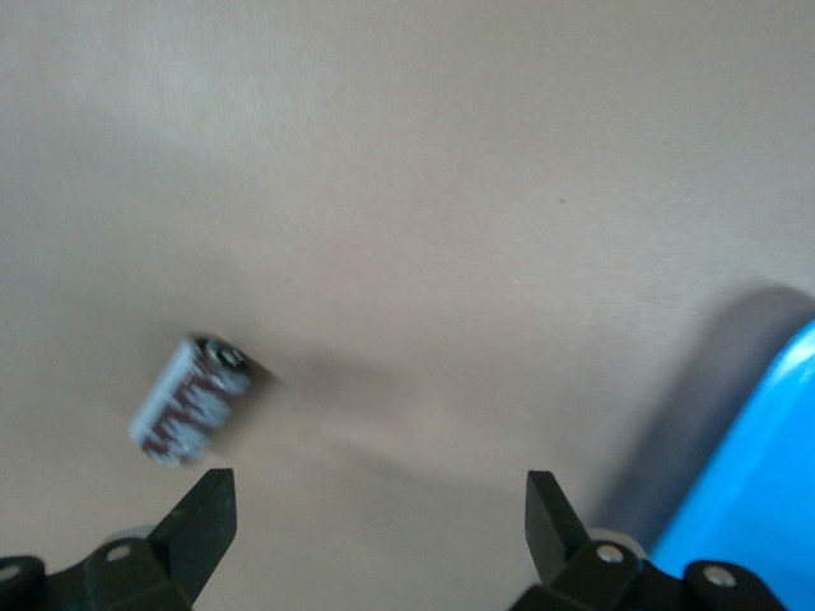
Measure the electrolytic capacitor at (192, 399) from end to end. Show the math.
True size ~ 5.4 cm
Edges: (155, 460), (227, 343)
Size in the image = sqrt((227 - 155)**2 + (460 - 343)**2) = 137 px
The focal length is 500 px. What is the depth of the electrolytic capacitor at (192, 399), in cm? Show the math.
Depth = focal length * true size / size in the image = 500 * 5.4 / 137 = 19.7 cm
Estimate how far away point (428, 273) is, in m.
0.215
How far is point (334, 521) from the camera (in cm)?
23.2
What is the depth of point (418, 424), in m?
0.226
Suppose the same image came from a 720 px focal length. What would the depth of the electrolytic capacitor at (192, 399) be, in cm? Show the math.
Depth = focal length * true size / size in the image = 720 * 5.4 / 137 = 28.4 cm
